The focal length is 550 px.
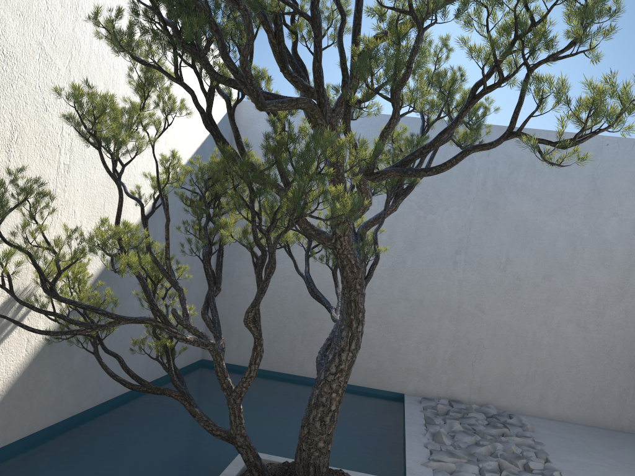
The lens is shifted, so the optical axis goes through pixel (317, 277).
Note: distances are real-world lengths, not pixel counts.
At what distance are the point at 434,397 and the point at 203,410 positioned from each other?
2.41 metres

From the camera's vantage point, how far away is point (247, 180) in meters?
2.07

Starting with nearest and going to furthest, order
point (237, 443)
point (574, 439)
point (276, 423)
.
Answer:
point (237, 443) → point (276, 423) → point (574, 439)

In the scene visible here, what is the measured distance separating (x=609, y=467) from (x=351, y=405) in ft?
6.79

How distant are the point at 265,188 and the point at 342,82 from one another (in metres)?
0.57

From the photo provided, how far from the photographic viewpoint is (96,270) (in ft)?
11.7

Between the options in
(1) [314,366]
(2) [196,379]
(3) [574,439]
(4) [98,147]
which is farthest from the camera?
(1) [314,366]

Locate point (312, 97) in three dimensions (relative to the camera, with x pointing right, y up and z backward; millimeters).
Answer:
(-22, 765, -2328)

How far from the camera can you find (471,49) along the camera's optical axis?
1751mm

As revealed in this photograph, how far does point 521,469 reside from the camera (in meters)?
3.73

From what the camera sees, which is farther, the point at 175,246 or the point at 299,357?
the point at 299,357

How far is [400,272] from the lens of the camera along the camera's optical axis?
5499 mm

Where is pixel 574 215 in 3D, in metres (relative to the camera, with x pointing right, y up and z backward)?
(2.46, 0.60, -5.25)

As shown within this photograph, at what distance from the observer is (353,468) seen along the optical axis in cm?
344

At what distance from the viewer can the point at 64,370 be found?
11.1 ft

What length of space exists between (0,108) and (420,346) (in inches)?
162

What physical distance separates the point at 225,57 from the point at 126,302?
8.58ft

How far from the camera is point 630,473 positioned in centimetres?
394

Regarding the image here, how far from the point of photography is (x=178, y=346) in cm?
514

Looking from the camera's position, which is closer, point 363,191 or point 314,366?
point 363,191

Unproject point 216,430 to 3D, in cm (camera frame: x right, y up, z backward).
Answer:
(-53, -79, -285)

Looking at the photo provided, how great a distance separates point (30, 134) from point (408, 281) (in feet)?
12.1

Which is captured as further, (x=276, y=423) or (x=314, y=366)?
(x=314, y=366)
